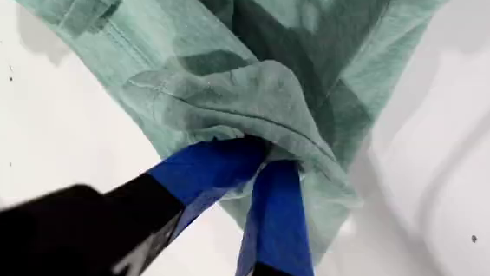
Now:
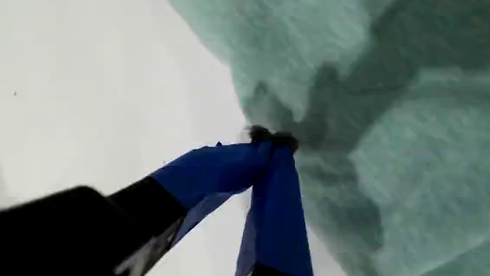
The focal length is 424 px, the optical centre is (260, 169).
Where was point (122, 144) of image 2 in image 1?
[105, 156]
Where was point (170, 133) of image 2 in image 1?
[136, 133]
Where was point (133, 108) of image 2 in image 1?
[103, 123]
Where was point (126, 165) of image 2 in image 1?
[112, 172]
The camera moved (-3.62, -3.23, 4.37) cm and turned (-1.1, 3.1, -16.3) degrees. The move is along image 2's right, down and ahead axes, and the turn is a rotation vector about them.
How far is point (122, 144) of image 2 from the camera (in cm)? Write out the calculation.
In image 1: (105, 156)
Lens distortion: small
Corrected for the turn = (105, 156) rotated by (1.1, -3.1, 16.3) degrees = (90, 100)
Parallax in y = 100 − 144 = -44 px
Pixels from centre = 100 − 169 = -69 px
Depth = (focal length × move down − pixels from centre × move ahead) / parallax = (424 × (-3.23) − (-69) × 4.37) / (-44) = (-1369.52 − (-301.53)) / (-44) = -1067.99 / (-44) = 24.3 cm
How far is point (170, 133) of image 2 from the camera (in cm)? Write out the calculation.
In image 1: (136, 133)
Lens distortion: small
Corrected for the turn = (136, 133) rotated by (1.1, -3.1, 16.3) degrees = (127, 87)
Parallax in y = 87 − 133 = -46 px
Pixels from centre = 87 − 169 = -82 px
Depth = (focal length × move down − pixels from centre × move ahead) / parallax = (424 × (-3.23) − (-82) × 4.37) / (-46) = (-1369.52 − (-358.34)) / (-46) = -1011.18 / (-46) = 22.0 cm
